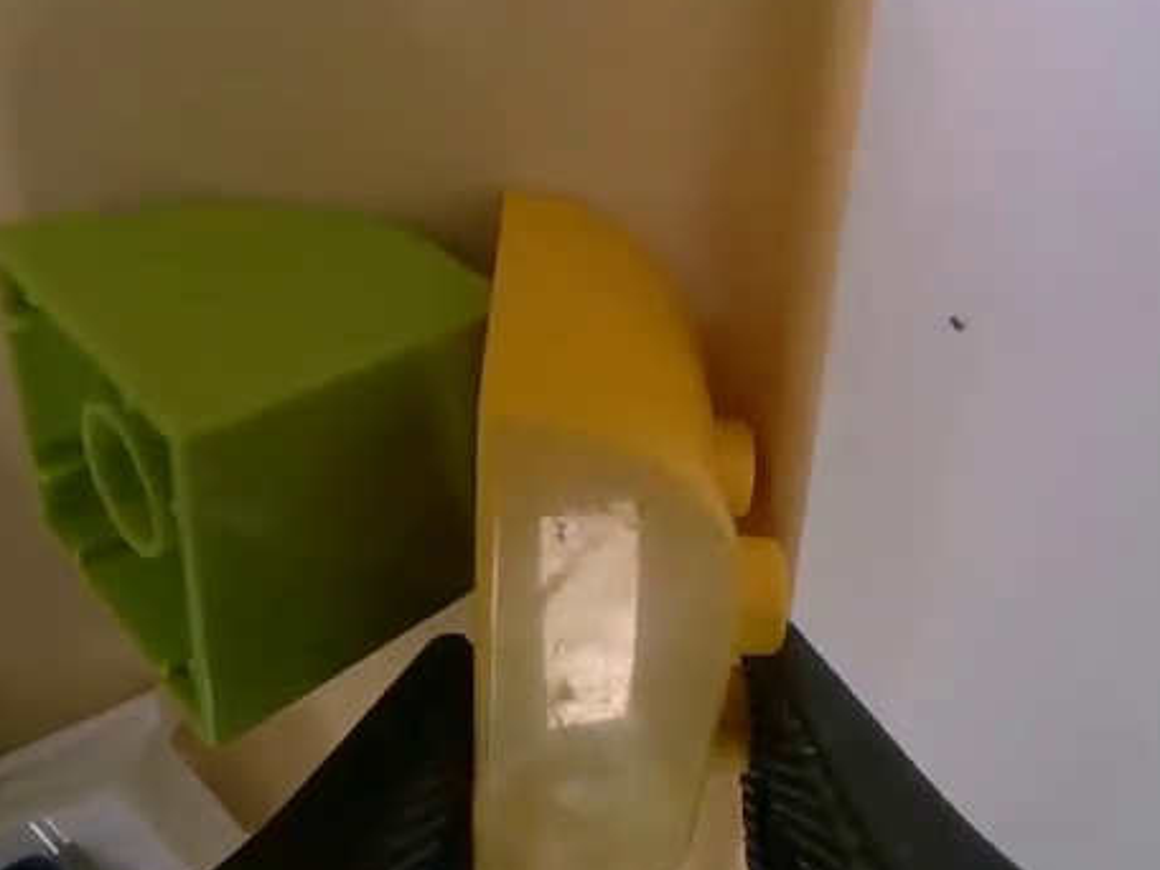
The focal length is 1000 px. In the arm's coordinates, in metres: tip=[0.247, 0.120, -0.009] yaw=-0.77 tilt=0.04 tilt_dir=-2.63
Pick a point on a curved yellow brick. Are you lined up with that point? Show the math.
Curved yellow brick: pixel (588, 596)
Spot straight below the gripper: (614, 683)
Error right in the picture ≈ -0.002 m
Error up in the picture ≈ 0.026 m
Picture right, in the arm's axes = (cos(yaw), sin(yaw)) = (cos(-0.77), sin(-0.77)) = (0.718, -0.696)
Picture up, in the arm's axes = (-sin(yaw), cos(yaw)) = (0.696, 0.718)
Move = error right × picture right + error up × picture up = -0.002 × (0.718, -0.696) + 0.026 × (0.696, 0.718) = (0.017, 0.020) m
New position = tip + move = (0.247, 0.120) + (0.017, 0.020) = (0.264, 0.140) m
Distance to move = √(0.017² + 0.020²) = 0.026 m
Lined up (within 0.02 m)? 0.026 ≥ 0.02, so no
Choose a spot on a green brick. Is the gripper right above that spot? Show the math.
Green brick: pixel (324, 441)
Spot straight below the gripper: (614, 683)
Error right in the picture ≈ -0.021 m
Error up in the picture ≈ 0.036 m
Picture right, in the arm's axes = (cos(yaw), sin(yaw)) = (cos(-0.77), sin(-0.77)) = (0.718, -0.696)
Picture up, in the arm's axes = (-sin(yaw), cos(yaw)) = (0.696, 0.718)
Move = error right × picture right + error up × picture up = -0.021 × (0.718, -0.696) + 0.036 × (0.696, 0.718) = (0.010, 0.040) m
New position = tip + move = (0.247, 0.120) + (0.010, 0.040) = (0.257, 0.160) m
Distance to move = √(0.010² + 0.040²) = 0.041 m
Lined up (within 0.02 m)? 0.041 ≥ 0.02, so no
